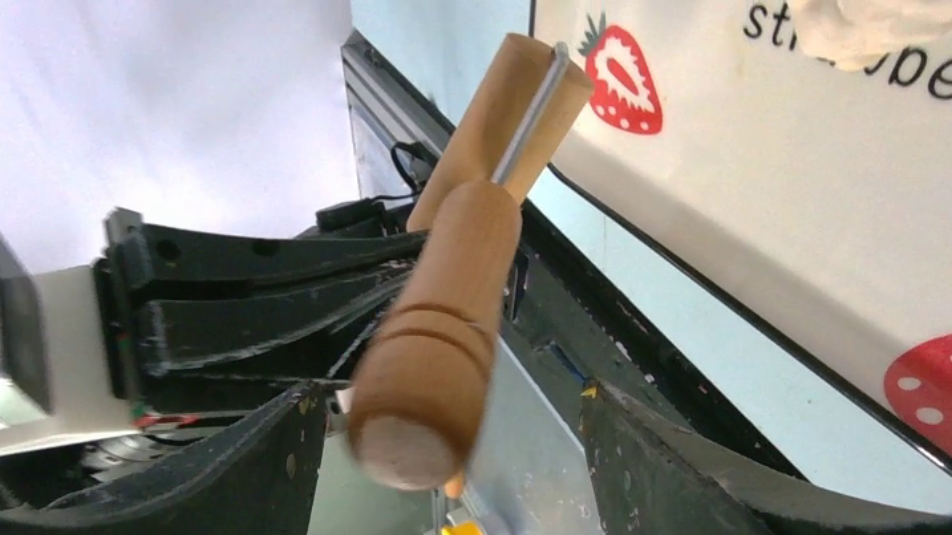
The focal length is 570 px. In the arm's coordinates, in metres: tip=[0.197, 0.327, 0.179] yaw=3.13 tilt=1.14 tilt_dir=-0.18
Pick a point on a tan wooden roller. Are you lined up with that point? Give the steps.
Tan wooden roller: at (420, 379)
Where the gripper would land if lowered straight down: (859, 242)
Gap right in the image: about 0.013 m, after correcting for the viewing angle (in raw pixels, the point is left of the landing spot)
Gap up in the image: about 0.023 m, after correcting for the viewing angle (in raw pixels, the point is below the landing spot)
Image right, in the arm's axes = (cos(yaw), sin(yaw)) = (cos(3.13), sin(3.13)) = (-1.000, 0.012)
Image up, in the arm's axes = (-sin(yaw), cos(yaw)) = (-0.012, -1.000)
Move = gap right * image right + gap up * image up = 0.013 * (-1.000, 0.012) + 0.023 * (-0.012, -1.000) = (-0.013, -0.023) m
Goal = tip + move = (0.197, 0.327) + (-0.013, -0.023) = (0.184, 0.304) m
Distance to move = sqrt((-0.013)^2 + (-0.023)^2) = 0.026 m
Lined up (within 0.02 m)? 0.026 >= 0.02, so no
